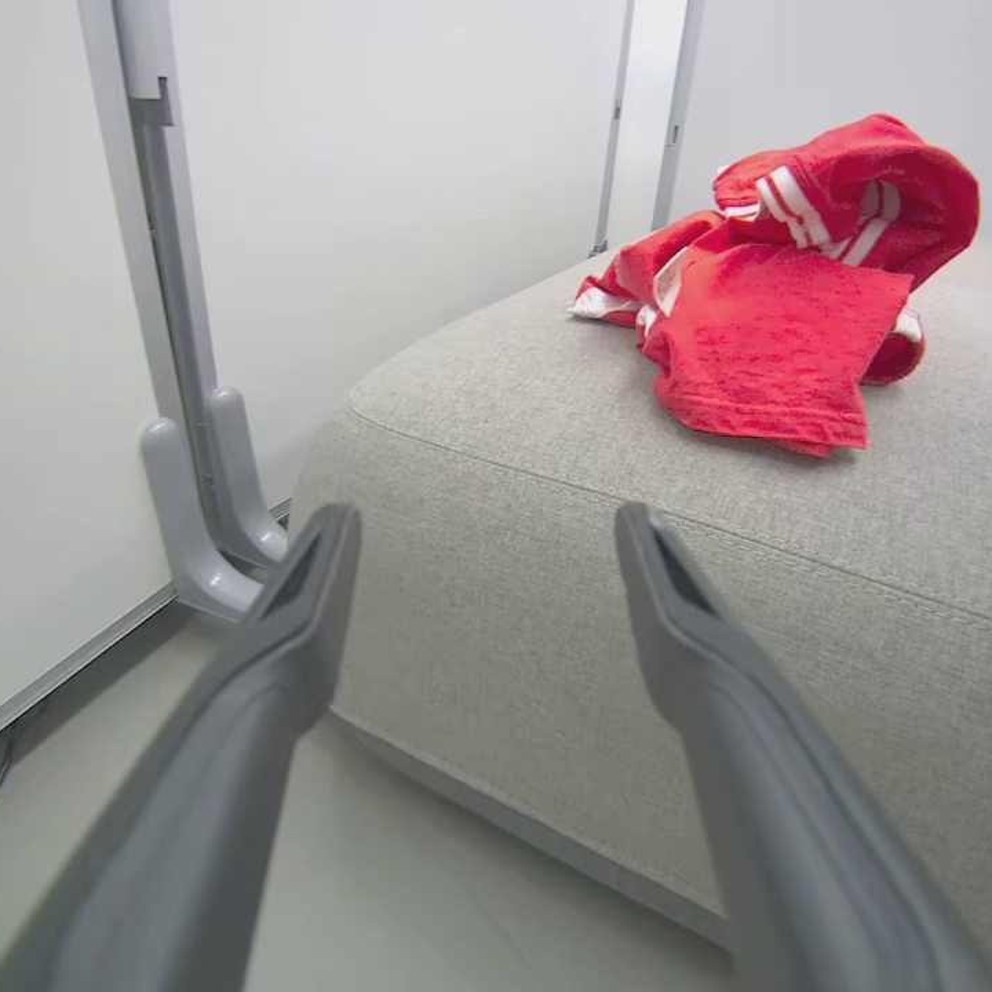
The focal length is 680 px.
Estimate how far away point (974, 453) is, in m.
0.324
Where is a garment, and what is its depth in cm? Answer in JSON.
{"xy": [763, 287], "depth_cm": 34.6}
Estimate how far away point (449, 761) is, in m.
0.429
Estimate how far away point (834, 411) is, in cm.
31.1
